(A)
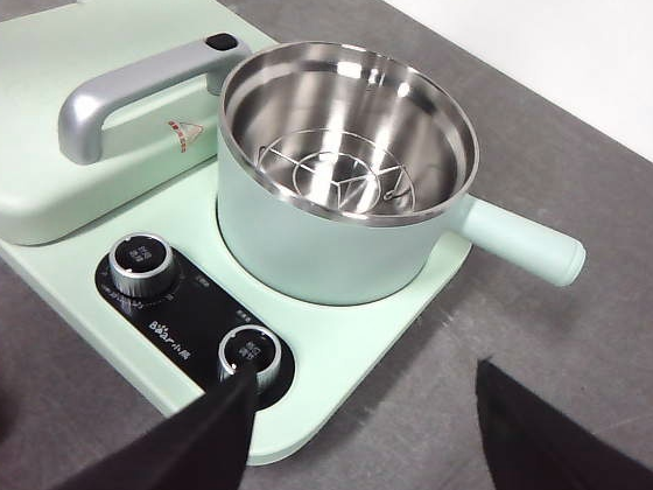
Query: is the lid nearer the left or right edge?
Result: left
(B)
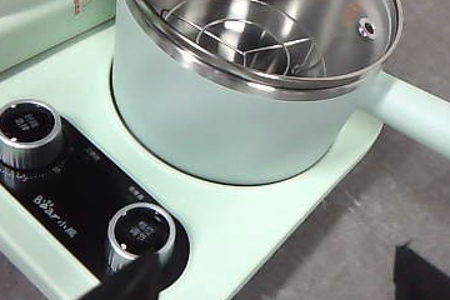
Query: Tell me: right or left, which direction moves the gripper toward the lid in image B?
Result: right
